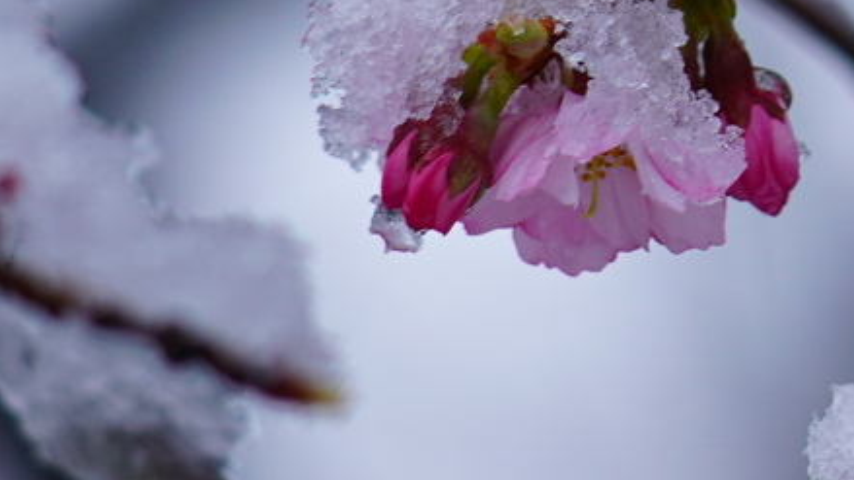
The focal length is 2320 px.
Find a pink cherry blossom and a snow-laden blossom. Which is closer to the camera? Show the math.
Pink cherry blossom: pixel (598, 187), depth ≈ 25.4 cm
Snow-laden blossom: pixel (565, 32), depth ≈ 22.8 cm
Comparison: 22.8 < 25.4
Answer: snow-laden blossom
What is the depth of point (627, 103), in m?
0.226
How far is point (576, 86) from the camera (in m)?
0.230
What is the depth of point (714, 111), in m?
0.233
